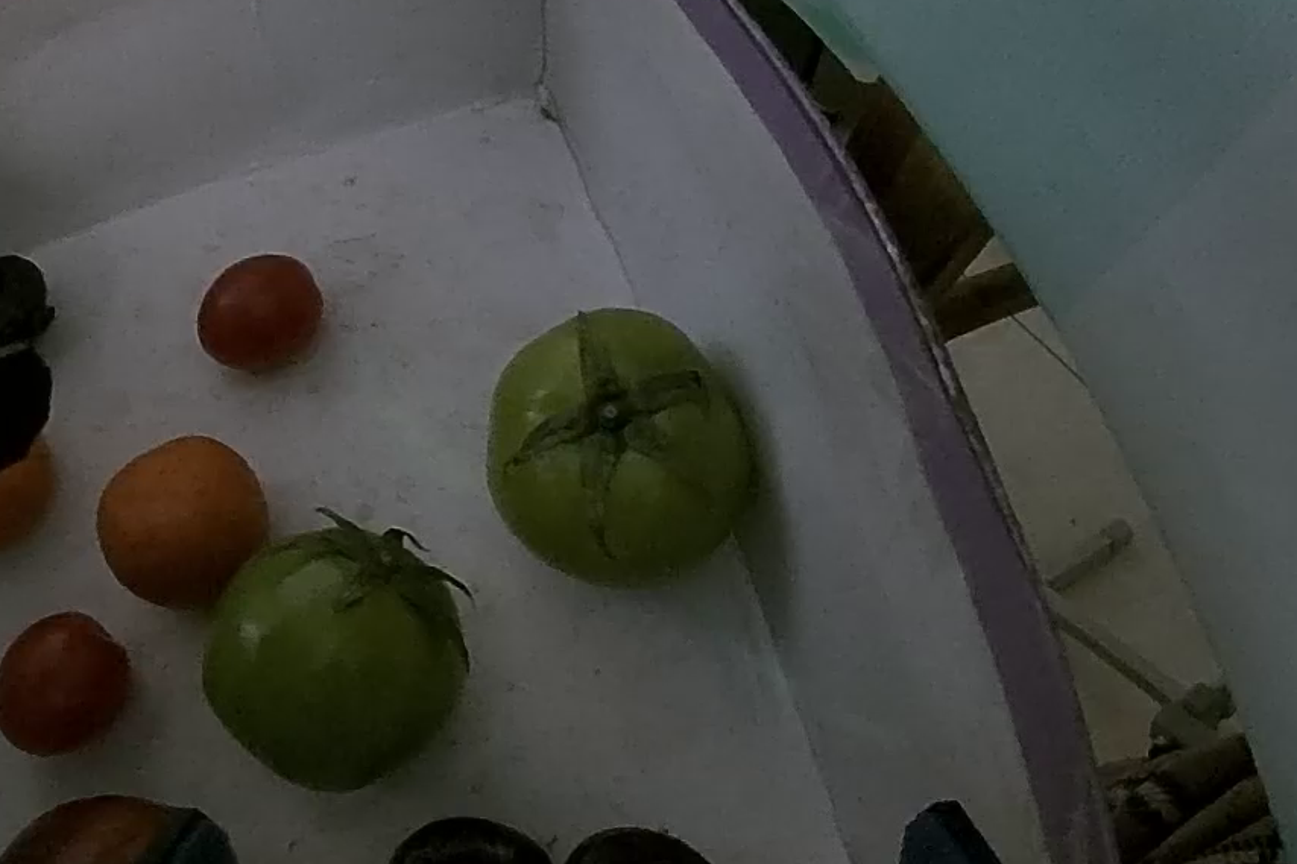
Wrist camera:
Would moving the brown fruit located at (x=181, y=513) a bit to the left, as the camera sees it, bring it sideways closer to the tomato located at (x=620, y=445)?
[A] no
[B] yes
A
If the arm slides the brown fruit located at (x=181, y=513) to the right in the image, does that move it toward or away from the tomato located at (x=620, y=445)?
[A] toward
[B] away from
A
